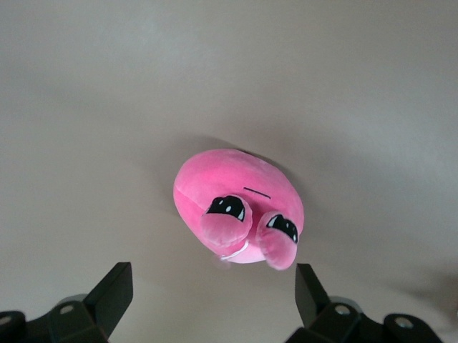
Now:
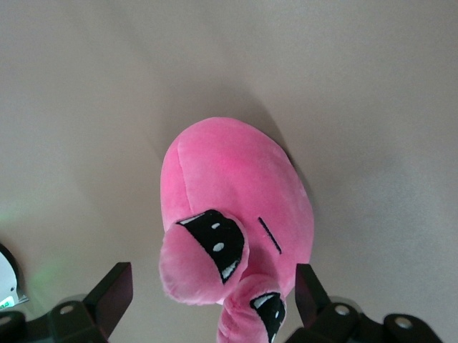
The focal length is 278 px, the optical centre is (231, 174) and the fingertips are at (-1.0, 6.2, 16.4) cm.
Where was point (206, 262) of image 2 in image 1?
[226, 217]
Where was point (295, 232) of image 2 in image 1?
[271, 182]
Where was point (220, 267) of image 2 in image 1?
[235, 215]
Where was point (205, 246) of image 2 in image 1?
[221, 212]
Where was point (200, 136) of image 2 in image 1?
[185, 173]
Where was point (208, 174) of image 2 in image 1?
[202, 187]
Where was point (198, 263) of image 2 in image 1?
[222, 220]
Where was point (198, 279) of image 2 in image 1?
[227, 226]
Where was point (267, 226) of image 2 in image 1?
[251, 189]
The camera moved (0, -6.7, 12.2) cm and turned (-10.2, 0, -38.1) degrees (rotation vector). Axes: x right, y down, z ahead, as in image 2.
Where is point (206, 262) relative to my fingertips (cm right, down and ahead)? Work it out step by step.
Match in image 1: (226, 217)
Lens distortion: small
With the camera's turn undone = (226, 217) rotated by (10.2, 0, 38.1) degrees = (217, 159)
Parallax in y = 159 - 262 = -103 px
Pixels from centre = 159 - 174 = -15 px
Depth = (focal length * move down - pixels from centre * move ahead) / parallax = (278 * (-6.7) - (-15) * 12.2) / (-103) = (-1862.6 - (-183)) / (-103) = -1679.6 / (-103) = 16.3 cm
Right of the camera = (x - centre x) * depth / focal length = (206 - 231) * 16.3 / 278 = -1.5 cm
Down from the camera = (y - centre y) * depth / focal length = (262 - 174) * 16.3 / 278 = 5.2 cm
Offset = (right, down, depth) - fingertips = (-1.5, 5.2, 16.3) - (-1.0, 6.2, 16.4) = (-0.5, -1.0, -0.1) cm
Would closing now pinch that exact spot? maybe
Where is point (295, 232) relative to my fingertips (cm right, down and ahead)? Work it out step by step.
Match in image 1: (271, 182)
Lens distortion: small
With the camera's turn undone = (271, 182) rotated by (10.2, 0, 38.1) degrees = (274, 159)
Parallax in y = 159 - 232 = -73 px
Pixels from centre = 159 - 174 = -15 px
Depth = (focal length * move down - pixels from centre * move ahead) / parallax = (278 * (-6.7) - (-15) * 12.2) / (-73) = (-1862.6 - (-183)) / (-73) = -1679.6 / (-73) = 23.0 cm
Right of the camera = (x - centre x) * depth / focal length = (295 - 231) * 23.0 / 278 = 5.3 cm
Down from the camera = (y - centre y) * depth / focal length = (232 - 174) * 23.0 / 278 = 4.8 cm
Offset = (right, down, depth) - fingertips = (5.3, 4.8, 23.0) - (-1.0, 6.2, 16.4) = (6.3, -1.4, 6.6) cm
Would closing now pinch that exact spot? no
